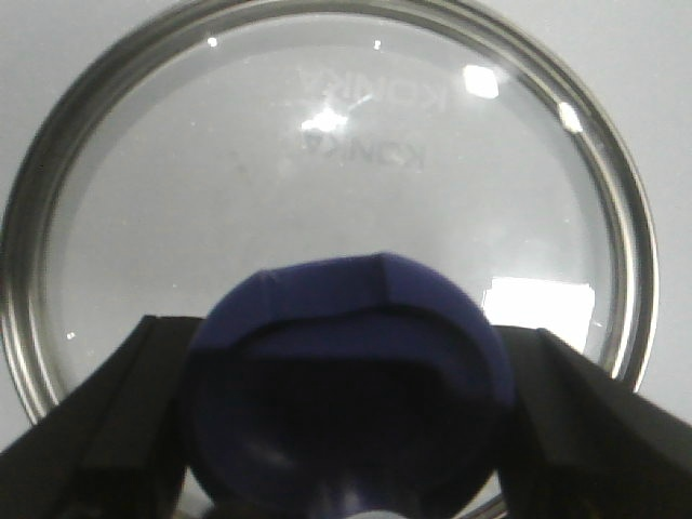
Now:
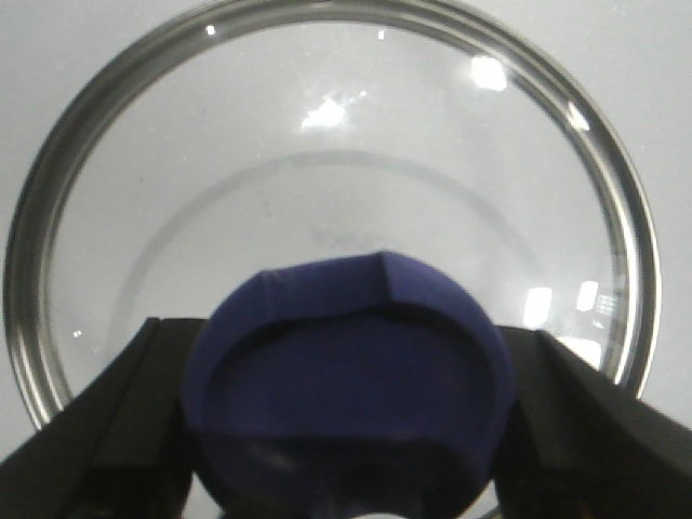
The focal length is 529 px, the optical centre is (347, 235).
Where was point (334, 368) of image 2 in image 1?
moved
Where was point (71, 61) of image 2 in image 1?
out of view
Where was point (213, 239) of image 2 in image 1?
[176, 209]
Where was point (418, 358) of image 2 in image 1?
moved
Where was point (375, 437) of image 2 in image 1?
moved
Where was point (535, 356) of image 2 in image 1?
on the gripper
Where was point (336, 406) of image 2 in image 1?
moved
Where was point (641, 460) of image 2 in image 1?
on the gripper
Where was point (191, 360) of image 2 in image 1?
on the gripper
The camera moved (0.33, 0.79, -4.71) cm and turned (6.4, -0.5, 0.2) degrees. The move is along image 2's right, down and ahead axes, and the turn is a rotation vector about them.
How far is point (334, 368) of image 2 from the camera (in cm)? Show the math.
Match in image 1: it moved, so can't triangulate
Depth ≈ 7.8 cm
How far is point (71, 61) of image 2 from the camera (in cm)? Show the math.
Match in image 1: out of view, so can't triangulate
Depth ≈ 18.9 cm
